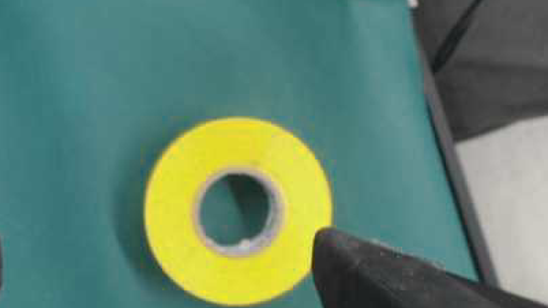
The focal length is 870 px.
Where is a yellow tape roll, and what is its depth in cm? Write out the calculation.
Location: (254, 271)
Edge pixels: (196, 296), (274, 125)
Size in pixels = √((274 - 196)² + (296 - 125)²) = 188 px
Real size ≈ 7.5 cm
Depth = focal length · real size / size in pixels = 870 · 7.5 / 188 = 34.7 cm
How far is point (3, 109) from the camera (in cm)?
35.3
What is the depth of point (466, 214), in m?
0.371
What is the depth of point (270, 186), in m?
0.346
